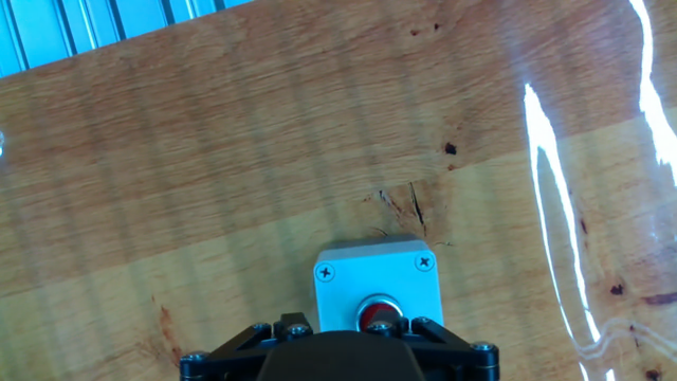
what depth is the spot at [371, 312] at
Options: 13.6 cm | 27.7 cm

27.7 cm

what depth is the spot at [208, 139] at
Options: 37.0 cm | 56.5 cm

37.0 cm

what depth is the spot at [16, 84] at
Options: 37.1 cm | 69.5 cm

37.1 cm

what depth is the spot at [451, 110] at
Options: 36.3 cm | 261.5 cm | 135.4 cm | 70.1 cm

36.3 cm

what depth is the spot at [85, 316] at
Options: 38.0 cm | 60.4 cm | 152.3 cm | 95.9 cm

38.0 cm

what depth is the spot at [634, 109] at
Options: 19.6 cm | 65.8 cm | 35.9 cm

35.9 cm

Estimate depth: the spot at [258, 67].
Options: 25.2 cm | 36.6 cm

36.6 cm

The spot at [85, 316] from the spot at [258, 67], distance?
Options: 15.3 cm | 24.0 cm

24.0 cm

